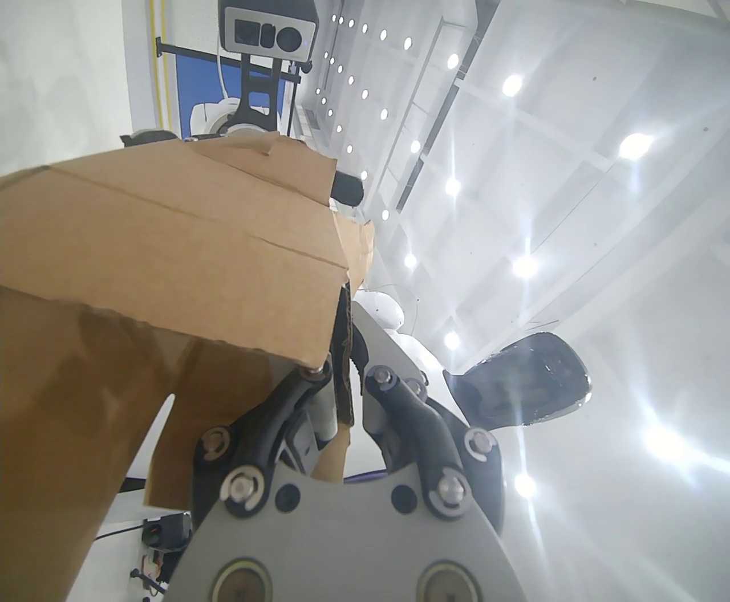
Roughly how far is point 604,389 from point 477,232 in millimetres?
3000

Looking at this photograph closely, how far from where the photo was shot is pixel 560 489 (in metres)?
3.37

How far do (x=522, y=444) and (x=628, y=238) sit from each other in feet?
10.35

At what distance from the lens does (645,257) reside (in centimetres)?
320.1

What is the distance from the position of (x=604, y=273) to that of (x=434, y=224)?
9.408 ft

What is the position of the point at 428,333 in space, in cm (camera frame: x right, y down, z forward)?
(159.6, 55.5, 546.7)

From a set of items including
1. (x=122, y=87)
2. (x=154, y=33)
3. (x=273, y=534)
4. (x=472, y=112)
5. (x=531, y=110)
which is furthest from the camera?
(x=472, y=112)

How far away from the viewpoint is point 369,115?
248.83 inches

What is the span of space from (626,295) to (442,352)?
9.211 ft

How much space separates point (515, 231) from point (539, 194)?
2.011 feet

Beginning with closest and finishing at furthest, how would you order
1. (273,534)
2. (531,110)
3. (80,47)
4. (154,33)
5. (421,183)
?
1. (273,534)
2. (80,47)
3. (154,33)
4. (531,110)
5. (421,183)

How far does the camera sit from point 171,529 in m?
2.08

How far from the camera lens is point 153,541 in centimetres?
204.5

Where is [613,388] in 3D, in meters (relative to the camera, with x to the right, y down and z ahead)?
(3.350, 1.041, 3.239)

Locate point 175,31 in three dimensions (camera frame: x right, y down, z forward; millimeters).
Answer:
(-1411, -2233, 2005)

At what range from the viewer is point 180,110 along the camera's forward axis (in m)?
2.45

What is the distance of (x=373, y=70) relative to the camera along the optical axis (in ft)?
19.44

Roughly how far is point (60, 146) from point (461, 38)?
6.55 m

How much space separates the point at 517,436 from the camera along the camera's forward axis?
383.4 cm

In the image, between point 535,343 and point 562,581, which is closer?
point 535,343

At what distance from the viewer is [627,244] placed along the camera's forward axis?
337.1 centimetres

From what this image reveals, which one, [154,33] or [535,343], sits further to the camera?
[154,33]

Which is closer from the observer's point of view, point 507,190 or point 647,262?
point 647,262
